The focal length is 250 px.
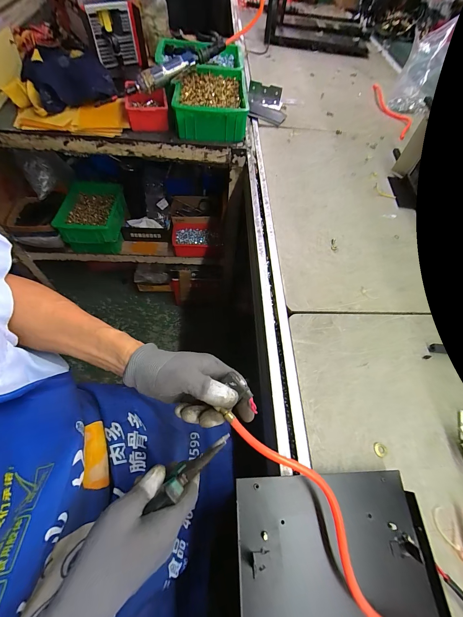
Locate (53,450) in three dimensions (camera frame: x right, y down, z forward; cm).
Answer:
(-18.1, 14.5, 26.0)

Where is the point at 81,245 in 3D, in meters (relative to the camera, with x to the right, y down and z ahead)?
(-0.522, -0.219, 0.888)

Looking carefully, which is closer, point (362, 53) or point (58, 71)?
point (58, 71)

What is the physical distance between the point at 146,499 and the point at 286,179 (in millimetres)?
656

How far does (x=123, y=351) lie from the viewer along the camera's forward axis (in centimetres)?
29.6

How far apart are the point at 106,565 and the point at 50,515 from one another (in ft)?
0.265

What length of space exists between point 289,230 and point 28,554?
57.7 cm

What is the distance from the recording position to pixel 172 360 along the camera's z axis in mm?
278

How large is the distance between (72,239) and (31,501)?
0.827m

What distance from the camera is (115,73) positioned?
699 mm

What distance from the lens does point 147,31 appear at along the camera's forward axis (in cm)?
79.7

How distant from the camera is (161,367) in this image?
0.886 ft

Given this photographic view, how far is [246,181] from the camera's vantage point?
0.591 metres

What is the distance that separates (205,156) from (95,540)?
0.729 metres

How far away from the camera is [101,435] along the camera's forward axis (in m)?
0.371

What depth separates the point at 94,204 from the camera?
93.1 centimetres

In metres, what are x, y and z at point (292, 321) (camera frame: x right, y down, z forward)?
(0.101, 0.021, 0.418)

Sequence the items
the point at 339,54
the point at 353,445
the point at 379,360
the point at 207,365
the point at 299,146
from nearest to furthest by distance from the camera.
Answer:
1. the point at 207,365
2. the point at 353,445
3. the point at 379,360
4. the point at 299,146
5. the point at 339,54

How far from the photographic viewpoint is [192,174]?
1068mm

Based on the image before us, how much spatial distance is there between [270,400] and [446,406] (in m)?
0.254

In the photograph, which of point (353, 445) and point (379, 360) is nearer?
point (353, 445)

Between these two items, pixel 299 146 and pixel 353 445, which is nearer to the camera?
pixel 353 445

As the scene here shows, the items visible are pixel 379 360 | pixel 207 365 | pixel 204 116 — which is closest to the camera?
pixel 207 365
